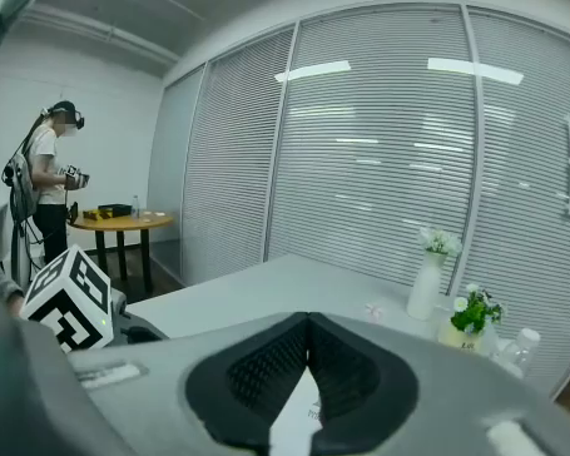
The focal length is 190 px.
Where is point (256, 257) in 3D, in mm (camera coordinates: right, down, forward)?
(-203, 206, 1321)

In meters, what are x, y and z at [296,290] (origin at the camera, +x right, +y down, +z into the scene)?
(0.040, 0.239, 0.711)

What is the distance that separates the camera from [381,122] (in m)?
0.807

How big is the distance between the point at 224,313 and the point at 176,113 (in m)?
2.377

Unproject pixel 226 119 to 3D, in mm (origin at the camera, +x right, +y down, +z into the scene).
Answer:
(-504, -881, 1404)

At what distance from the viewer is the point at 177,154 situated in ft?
6.070

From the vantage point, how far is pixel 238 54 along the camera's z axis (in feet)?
4.318

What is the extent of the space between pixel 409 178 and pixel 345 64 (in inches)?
31.07

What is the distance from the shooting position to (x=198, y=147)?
1619mm

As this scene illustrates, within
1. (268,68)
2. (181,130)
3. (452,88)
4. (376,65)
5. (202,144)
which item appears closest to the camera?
(452,88)

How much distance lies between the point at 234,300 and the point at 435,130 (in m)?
1.122

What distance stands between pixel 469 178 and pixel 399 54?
78.2cm

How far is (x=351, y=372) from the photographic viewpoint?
0.066 metres

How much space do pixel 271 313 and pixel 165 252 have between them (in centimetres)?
210.3

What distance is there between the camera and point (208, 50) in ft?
5.081

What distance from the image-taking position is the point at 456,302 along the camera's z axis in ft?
1.105

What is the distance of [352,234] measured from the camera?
3.136 feet

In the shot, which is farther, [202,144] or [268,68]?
[202,144]

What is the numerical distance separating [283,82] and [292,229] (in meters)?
0.994

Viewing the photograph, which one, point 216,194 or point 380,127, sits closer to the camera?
point 380,127

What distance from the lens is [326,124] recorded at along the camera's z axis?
0.971m

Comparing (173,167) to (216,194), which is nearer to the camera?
(216,194)

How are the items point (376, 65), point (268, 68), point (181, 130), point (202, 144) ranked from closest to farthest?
point (376, 65)
point (268, 68)
point (202, 144)
point (181, 130)
